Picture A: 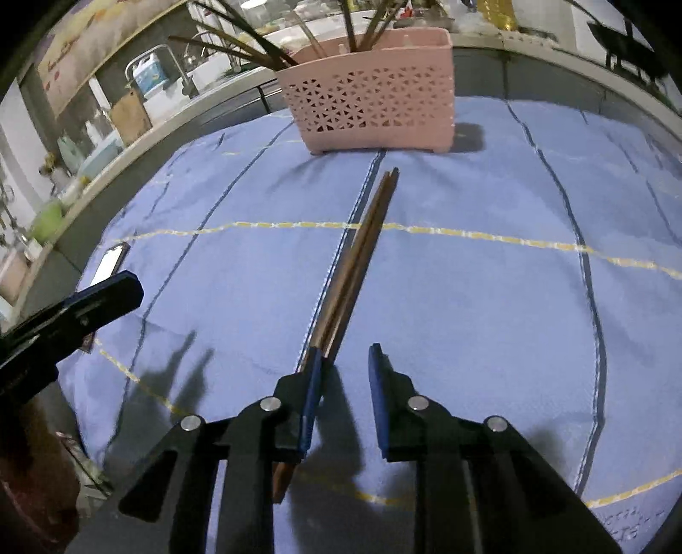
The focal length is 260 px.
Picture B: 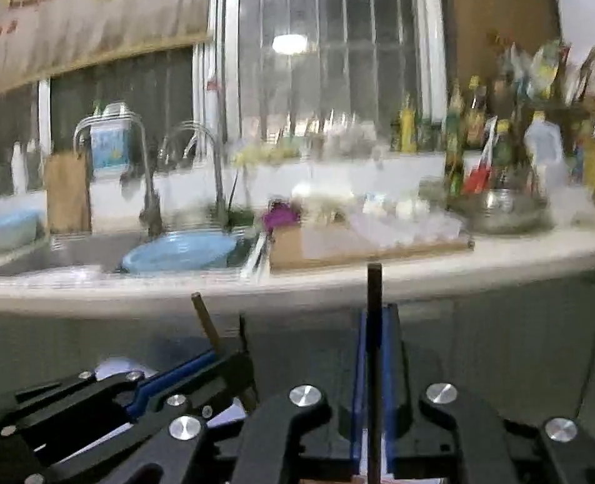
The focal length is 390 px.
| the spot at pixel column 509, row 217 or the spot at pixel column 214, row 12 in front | spot at pixel column 509, row 217 |
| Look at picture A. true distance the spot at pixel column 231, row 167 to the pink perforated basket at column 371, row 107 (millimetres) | 204 |
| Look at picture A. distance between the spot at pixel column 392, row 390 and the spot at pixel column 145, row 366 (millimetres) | 198 |
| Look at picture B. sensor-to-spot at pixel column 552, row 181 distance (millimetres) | 826 |
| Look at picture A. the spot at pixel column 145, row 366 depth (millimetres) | 163 |
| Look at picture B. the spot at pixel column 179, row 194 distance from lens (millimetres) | 1140 |
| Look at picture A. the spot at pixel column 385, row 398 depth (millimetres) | 81 |
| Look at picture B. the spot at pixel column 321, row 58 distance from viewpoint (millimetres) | 1249 |
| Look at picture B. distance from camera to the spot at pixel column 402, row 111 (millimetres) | 1101 |
